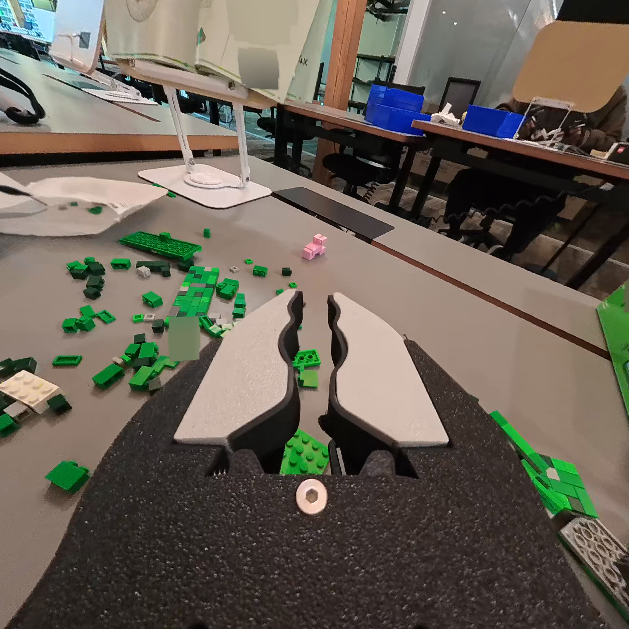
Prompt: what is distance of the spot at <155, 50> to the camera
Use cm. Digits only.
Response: 39.8

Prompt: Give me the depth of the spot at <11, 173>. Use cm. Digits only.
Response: 43.3

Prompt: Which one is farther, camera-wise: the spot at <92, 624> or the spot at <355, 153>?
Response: spot at <355, 153>

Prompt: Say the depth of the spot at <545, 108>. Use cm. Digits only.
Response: 112.2

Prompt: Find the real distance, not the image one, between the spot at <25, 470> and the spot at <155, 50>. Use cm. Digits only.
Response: 55.2

